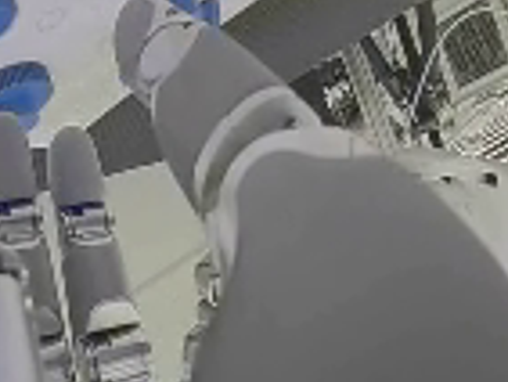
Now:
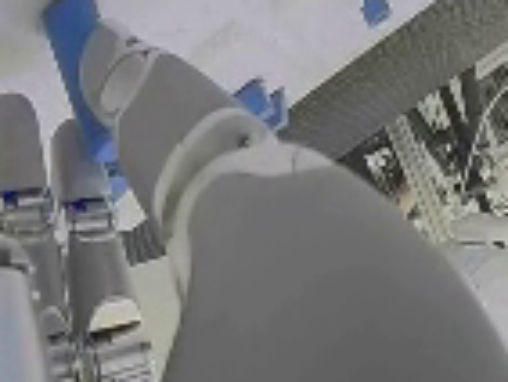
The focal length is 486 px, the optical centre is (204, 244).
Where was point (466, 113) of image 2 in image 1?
[422, 48]
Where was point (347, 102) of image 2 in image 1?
[292, 20]
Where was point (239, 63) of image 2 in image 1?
out of view
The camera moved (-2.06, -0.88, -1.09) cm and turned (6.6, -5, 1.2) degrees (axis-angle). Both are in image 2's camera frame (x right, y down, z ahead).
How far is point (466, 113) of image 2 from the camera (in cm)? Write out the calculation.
Same point in image 1: (422, 48)
Lens distortion: too large to triangulate
Depth ≈ 75.9 cm
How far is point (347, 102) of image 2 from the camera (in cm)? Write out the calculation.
Same point in image 1: (292, 20)
Lens distortion: too large to triangulate
Depth ≈ 43.8 cm
